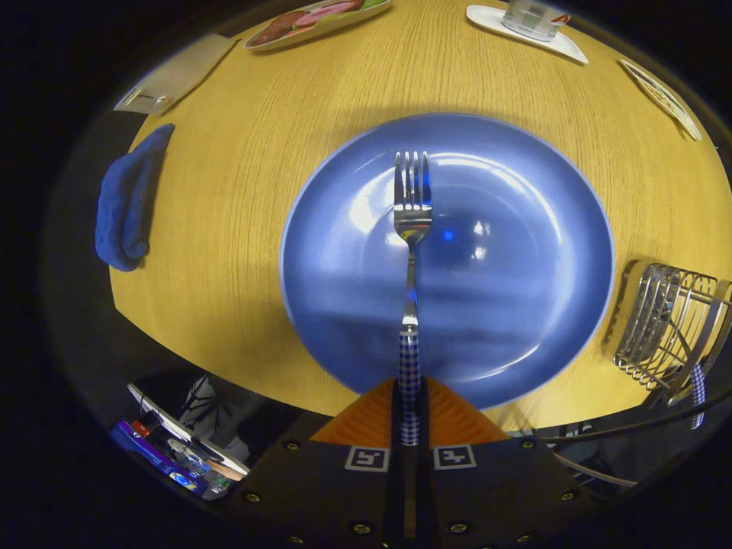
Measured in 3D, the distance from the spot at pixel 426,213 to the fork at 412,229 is 1.4cm.
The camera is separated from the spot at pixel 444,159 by 13.4cm.
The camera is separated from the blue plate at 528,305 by 14.0cm.
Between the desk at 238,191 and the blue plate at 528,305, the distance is 24.7cm.
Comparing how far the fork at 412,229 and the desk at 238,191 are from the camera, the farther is the desk.
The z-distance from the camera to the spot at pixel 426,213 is 13.6cm.
